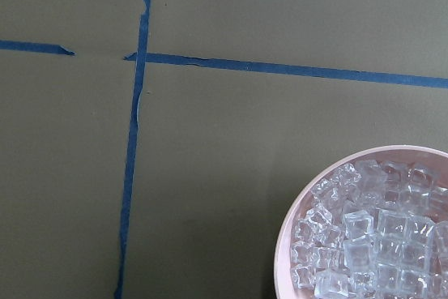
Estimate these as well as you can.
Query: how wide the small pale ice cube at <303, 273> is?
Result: I'd estimate 2.1 centimeters.
